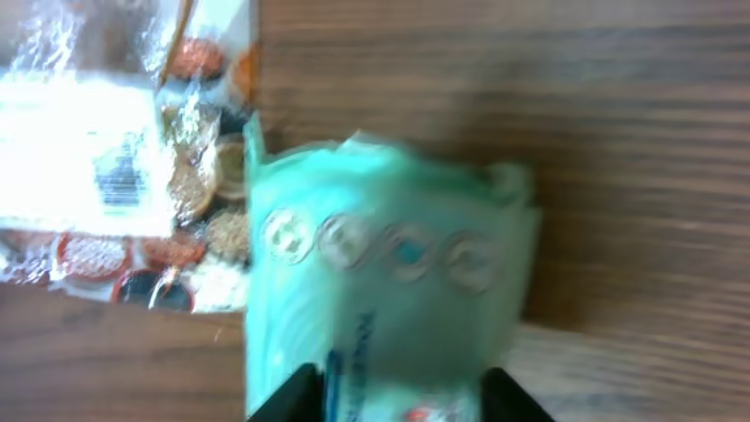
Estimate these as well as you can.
the larger teal packet at <392, 222> lateral offset from the jaws: 4 mm left.
required gripper move to reach the snack bag at <197, 210>: 61 mm left, 28 mm up, 37 mm forward.
up/down move to align with the larger teal packet at <392, 222> (tool frame): 37 mm up.
depth to the larger teal packet at <392, 222>: 87 mm.
